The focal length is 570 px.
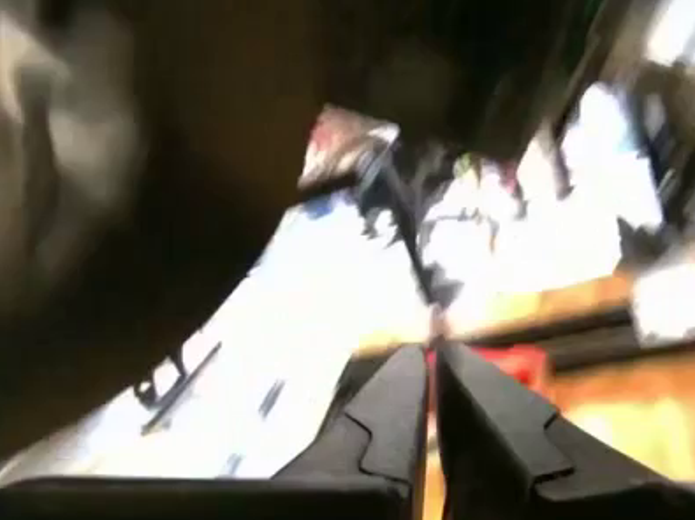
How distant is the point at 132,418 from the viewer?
2.81 meters

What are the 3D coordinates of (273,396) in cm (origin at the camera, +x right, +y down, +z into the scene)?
(-32.0, 59.4, 247.0)

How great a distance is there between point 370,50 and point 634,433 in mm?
406

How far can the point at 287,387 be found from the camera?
2486 mm

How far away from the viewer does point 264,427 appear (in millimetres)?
2250

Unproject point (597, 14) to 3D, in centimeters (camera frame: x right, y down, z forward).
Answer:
(4.1, -4.1, 9.4)

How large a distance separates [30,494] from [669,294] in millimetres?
555

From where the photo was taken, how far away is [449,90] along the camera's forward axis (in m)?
0.10

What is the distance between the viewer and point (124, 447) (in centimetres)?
257.5

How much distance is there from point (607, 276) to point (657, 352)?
0.15 metres

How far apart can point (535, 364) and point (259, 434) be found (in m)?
1.95

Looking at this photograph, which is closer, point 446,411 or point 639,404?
point 446,411

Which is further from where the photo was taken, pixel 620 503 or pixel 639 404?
pixel 639 404

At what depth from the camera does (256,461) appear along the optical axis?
6.797 ft

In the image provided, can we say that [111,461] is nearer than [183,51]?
No

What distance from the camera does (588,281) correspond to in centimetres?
60.0

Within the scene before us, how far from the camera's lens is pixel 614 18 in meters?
0.10

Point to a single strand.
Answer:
[437,325]
